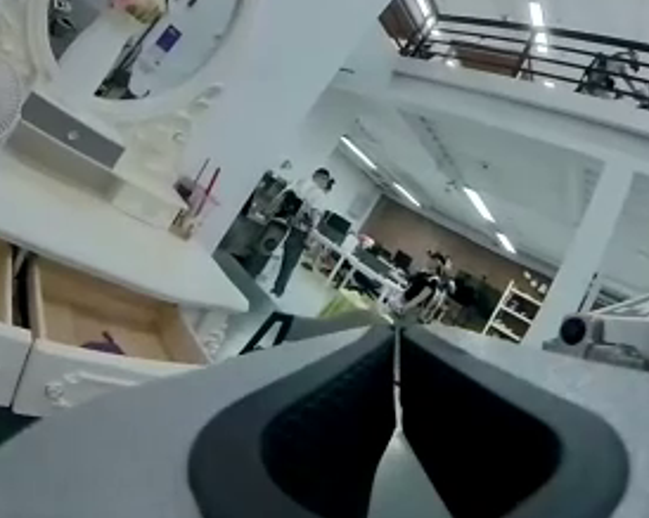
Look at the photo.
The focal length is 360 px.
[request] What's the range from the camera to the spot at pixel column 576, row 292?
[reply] Approximately 210.2 centimetres.
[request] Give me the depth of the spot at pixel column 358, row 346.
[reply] That's 10.1 centimetres.
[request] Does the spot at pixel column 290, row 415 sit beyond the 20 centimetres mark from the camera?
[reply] No
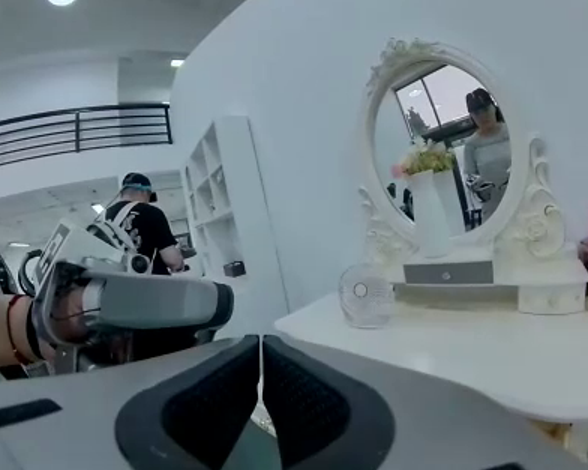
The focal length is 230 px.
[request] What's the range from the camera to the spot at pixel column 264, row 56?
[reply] Approximately 119.2 centimetres.
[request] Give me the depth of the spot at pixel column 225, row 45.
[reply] That's 151.8 centimetres.
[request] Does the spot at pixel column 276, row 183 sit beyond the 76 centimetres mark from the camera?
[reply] Yes
